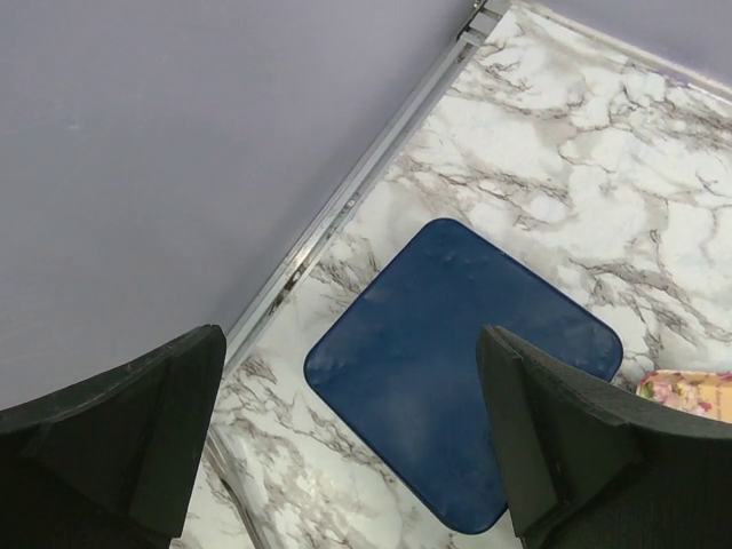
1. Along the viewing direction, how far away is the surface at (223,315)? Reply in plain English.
Its depth is about 44.6 cm.
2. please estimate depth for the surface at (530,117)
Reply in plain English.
The camera is 45.7 cm from the surface at (530,117).
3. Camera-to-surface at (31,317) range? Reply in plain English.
The depth is 26.3 cm.
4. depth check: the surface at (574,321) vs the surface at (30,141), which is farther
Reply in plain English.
The surface at (574,321), I'd say.
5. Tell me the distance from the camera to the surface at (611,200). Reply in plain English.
The depth is 42.7 cm.
